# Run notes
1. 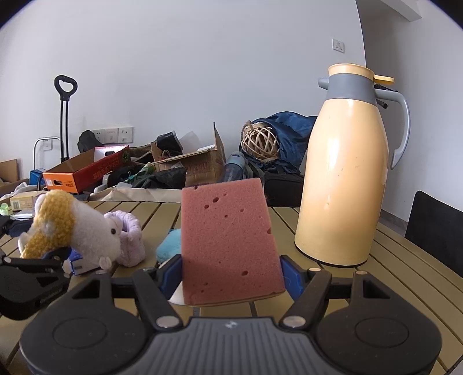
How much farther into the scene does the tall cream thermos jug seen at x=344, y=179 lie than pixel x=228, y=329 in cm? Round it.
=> 21 cm
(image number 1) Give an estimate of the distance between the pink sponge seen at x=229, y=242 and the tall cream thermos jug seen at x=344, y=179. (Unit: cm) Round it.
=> 21 cm
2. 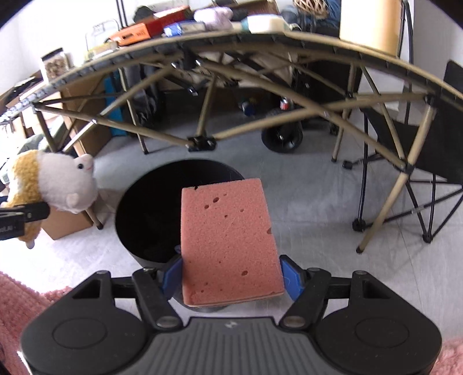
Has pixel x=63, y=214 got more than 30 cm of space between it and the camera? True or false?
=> True
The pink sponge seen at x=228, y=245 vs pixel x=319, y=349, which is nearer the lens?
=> Pixel x=319, y=349
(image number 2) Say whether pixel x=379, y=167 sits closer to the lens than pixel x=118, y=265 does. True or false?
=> False
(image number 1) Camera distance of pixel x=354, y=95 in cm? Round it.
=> 25 cm
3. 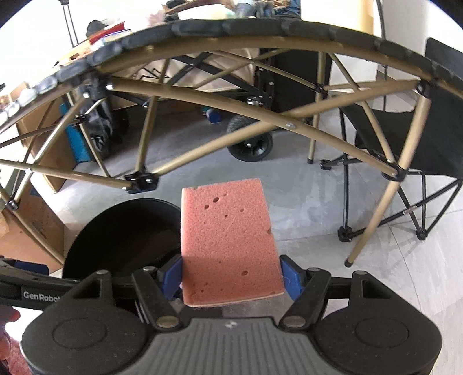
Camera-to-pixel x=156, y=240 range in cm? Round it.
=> 38 cm
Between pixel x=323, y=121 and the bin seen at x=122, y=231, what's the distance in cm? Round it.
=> 104 cm
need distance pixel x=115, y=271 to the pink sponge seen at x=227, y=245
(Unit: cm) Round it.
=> 31 cm
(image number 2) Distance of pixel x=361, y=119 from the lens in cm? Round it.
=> 107 cm
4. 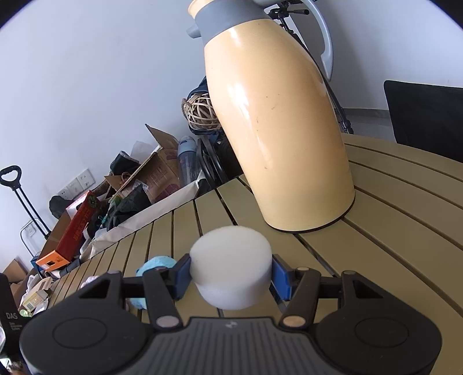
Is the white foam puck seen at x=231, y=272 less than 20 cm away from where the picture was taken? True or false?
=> True
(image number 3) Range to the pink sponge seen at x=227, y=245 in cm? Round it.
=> 14 cm
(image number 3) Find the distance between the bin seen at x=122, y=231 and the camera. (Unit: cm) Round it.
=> 34 cm
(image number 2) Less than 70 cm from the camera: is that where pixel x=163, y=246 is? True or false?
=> True
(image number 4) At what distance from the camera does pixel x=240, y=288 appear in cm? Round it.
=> 11 cm
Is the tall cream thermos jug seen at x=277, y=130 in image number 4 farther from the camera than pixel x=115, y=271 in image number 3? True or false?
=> False
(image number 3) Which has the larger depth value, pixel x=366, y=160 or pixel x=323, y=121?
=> Pixel x=323, y=121
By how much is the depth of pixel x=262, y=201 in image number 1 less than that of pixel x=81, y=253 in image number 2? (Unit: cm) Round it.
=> 42 cm
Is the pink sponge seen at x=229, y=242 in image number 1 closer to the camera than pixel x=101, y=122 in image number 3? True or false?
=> True
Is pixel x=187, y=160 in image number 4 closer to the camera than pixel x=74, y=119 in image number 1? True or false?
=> True
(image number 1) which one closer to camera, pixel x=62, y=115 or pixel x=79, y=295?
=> Pixel x=79, y=295
